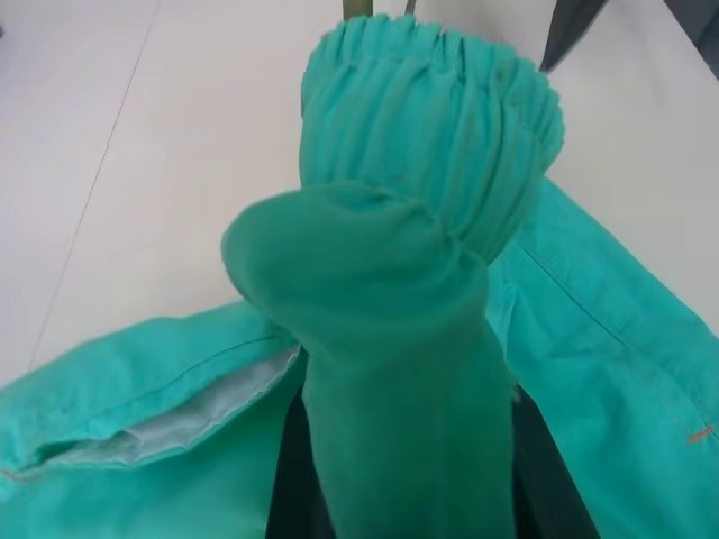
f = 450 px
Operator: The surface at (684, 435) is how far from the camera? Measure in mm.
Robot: 131 mm
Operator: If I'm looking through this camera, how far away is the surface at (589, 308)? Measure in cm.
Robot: 15.4 cm
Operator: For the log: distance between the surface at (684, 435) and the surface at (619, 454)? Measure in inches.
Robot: 0.8 in
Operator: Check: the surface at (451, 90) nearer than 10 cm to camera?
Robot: yes
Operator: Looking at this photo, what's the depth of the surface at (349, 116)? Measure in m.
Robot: 0.076 m
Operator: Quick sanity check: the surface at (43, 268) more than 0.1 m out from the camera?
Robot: yes
